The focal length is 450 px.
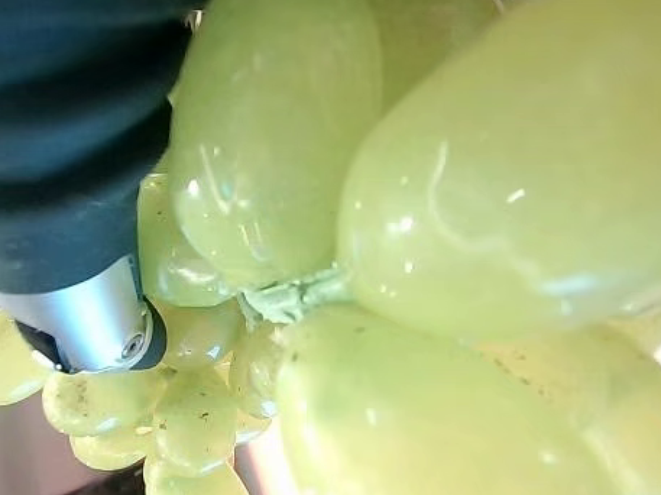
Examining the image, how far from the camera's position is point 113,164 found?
5.7 cm

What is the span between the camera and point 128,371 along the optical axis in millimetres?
101

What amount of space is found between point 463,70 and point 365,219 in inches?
0.83

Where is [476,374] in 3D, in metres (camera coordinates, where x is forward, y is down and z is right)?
(0.062, 0.017, 0.020)

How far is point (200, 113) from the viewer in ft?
0.201

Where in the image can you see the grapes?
[444, 230]

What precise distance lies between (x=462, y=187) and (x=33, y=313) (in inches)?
2.61

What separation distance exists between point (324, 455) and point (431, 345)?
0.069ft

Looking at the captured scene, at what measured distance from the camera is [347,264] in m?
0.066

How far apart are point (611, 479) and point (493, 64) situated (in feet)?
0.178

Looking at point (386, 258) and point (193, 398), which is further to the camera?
point (193, 398)

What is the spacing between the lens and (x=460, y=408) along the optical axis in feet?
0.191

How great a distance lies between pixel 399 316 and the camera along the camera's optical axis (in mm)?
63

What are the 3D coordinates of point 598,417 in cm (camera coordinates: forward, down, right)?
(6.7, 2.5, 3.9)

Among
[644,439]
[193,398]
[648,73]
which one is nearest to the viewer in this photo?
[648,73]

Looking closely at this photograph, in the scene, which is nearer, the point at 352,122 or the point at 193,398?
the point at 352,122

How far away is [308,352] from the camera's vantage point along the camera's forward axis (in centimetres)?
6.9

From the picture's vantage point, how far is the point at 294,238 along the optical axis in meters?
0.065
